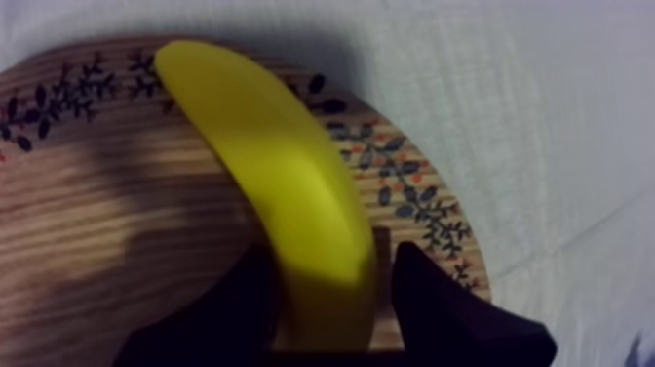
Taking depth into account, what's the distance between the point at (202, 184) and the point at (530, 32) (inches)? 8.2 in
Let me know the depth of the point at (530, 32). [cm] 19.7 cm
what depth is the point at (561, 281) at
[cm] 20.6 cm
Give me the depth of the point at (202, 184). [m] 0.142 m
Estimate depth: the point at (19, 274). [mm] 124 mm
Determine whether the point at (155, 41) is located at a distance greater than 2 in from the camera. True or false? true
